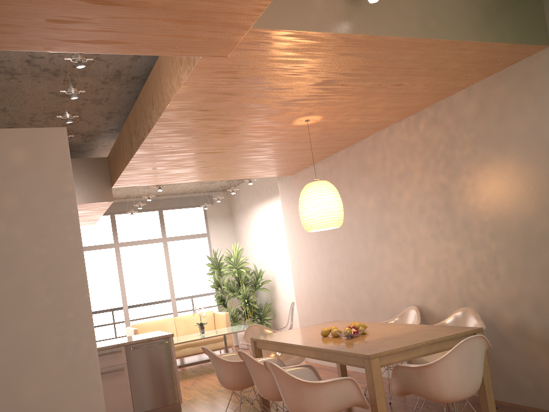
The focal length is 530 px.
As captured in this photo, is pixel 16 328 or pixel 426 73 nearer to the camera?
pixel 16 328

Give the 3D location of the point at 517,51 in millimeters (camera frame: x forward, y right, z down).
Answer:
(4051, 1796, -1135)

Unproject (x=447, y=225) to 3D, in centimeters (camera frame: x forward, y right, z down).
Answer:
(509, 165, 19)

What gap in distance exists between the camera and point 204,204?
36.0 feet

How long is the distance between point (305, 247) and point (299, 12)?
4.79 meters

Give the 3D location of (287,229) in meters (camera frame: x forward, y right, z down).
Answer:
(8.10, 0.20, 0.37)

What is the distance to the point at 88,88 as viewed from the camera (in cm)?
502

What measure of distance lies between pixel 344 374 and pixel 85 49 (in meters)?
4.27

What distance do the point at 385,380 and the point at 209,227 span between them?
6648 millimetres

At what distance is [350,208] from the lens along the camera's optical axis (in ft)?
21.4

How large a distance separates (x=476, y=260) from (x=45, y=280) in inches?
148

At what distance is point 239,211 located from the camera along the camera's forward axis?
11646 mm

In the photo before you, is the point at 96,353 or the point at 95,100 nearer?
the point at 96,353

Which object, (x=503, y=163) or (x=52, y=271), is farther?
(x=503, y=163)

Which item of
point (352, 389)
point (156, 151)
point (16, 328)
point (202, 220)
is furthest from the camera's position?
point (202, 220)

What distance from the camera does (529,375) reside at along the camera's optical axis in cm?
434

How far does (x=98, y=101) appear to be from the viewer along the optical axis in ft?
17.7

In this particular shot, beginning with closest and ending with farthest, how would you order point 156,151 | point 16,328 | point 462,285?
point 16,328
point 462,285
point 156,151

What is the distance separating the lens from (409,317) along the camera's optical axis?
5.54m

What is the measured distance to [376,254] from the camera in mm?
6124

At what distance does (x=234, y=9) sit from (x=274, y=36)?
774 mm

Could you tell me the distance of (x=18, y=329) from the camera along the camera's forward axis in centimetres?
228

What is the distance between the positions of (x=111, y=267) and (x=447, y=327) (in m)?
8.18
